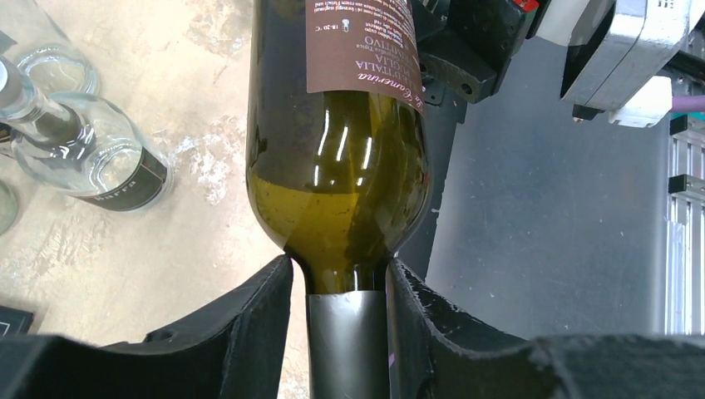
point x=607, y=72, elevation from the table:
375 millimetres
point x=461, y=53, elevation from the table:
308 millimetres
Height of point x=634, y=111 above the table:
358 millimetres
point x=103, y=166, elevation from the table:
137 millimetres
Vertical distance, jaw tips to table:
326 millimetres
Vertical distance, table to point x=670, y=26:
393 millimetres
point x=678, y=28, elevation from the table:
394 millimetres
